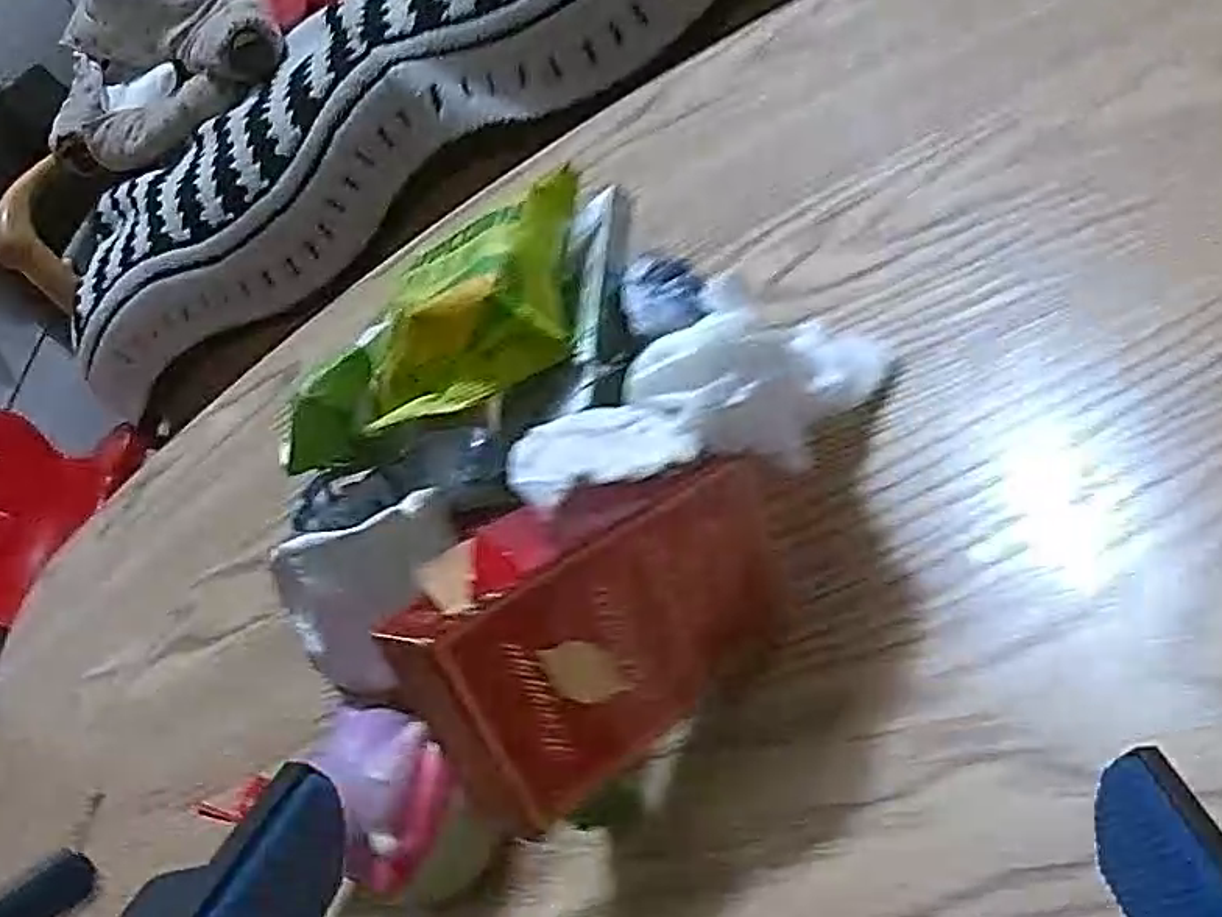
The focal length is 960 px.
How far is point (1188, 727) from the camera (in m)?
0.181
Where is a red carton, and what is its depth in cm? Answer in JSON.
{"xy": [550, 685], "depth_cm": 20.0}
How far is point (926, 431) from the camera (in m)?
0.258
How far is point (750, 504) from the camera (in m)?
0.225
